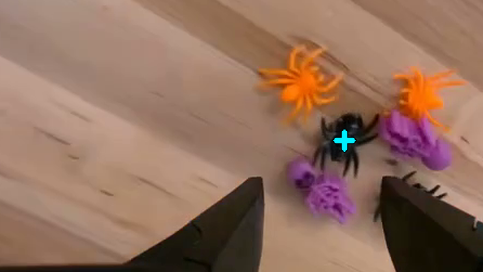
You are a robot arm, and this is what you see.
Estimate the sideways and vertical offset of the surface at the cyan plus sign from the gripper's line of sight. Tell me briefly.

Approximately 11 mm to the right and 1 mm up.

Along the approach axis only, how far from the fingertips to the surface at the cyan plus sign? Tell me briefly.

The surface at the cyan plus sign is 39 mm ahead.

